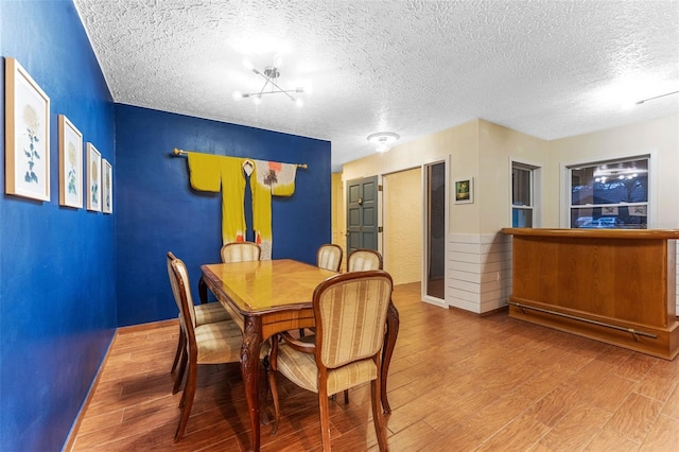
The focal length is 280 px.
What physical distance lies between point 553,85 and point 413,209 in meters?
3.02

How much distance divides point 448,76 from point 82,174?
9.31ft

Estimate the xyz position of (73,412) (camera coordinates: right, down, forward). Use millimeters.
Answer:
(-1446, 1013, 1533)

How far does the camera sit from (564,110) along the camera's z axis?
3.24 m

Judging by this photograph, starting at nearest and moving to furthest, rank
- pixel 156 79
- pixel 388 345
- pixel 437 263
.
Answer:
pixel 388 345 < pixel 156 79 < pixel 437 263

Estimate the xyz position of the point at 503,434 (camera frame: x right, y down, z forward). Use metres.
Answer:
(0.90, 1.15, 1.55)

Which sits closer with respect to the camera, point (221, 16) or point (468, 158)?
point (221, 16)

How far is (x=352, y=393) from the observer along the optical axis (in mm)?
1986

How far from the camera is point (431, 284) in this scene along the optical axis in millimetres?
4234

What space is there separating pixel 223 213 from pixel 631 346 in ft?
14.4

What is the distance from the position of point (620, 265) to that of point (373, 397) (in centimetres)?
281

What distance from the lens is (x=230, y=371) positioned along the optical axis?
2.27 metres

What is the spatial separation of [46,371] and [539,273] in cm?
413

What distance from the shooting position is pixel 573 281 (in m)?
2.99

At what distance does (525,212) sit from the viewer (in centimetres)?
432

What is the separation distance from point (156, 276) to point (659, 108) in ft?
19.5

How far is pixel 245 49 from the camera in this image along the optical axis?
2.05 m

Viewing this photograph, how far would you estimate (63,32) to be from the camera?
1466mm

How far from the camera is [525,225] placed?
171 inches

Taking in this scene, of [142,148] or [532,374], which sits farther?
[142,148]

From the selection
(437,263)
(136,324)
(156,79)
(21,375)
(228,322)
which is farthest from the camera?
(437,263)

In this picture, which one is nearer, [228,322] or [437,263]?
[228,322]

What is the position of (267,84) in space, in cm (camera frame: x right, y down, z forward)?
(-66, -130, 259)
